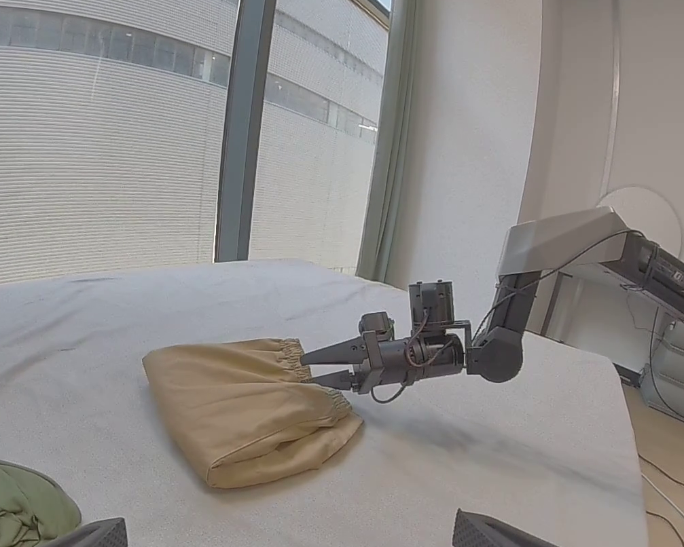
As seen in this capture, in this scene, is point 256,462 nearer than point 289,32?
Yes

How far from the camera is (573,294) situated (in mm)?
2340

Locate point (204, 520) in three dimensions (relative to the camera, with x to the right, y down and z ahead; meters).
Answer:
(-0.115, 0.212, 0.241)

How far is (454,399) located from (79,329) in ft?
2.307

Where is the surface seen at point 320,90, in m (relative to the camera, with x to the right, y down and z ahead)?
(-0.090, -0.973, 1.822)

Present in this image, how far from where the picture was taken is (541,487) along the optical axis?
0.370 metres

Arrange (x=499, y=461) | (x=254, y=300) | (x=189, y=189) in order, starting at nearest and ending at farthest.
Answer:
(x=499, y=461)
(x=254, y=300)
(x=189, y=189)

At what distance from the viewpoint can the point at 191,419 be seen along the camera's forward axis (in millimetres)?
317

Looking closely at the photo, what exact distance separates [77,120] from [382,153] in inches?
61.92

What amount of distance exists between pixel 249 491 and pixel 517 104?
225.8 cm

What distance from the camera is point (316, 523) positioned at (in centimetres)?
26.9

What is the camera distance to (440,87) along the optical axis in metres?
2.054

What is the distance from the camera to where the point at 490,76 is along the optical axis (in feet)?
6.320

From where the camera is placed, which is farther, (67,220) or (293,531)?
(67,220)

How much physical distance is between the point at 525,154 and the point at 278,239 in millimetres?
1433

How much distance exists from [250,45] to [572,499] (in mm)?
1757

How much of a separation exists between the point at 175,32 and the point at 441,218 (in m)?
1.649

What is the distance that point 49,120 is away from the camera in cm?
89.0

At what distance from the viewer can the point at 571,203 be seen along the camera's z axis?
2.317 metres

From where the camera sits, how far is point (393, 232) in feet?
7.237

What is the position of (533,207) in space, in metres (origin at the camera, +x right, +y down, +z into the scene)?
(1.217, -0.450, 2.185)

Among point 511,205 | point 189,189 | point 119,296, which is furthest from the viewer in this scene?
point 511,205

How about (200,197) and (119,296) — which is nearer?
(119,296)
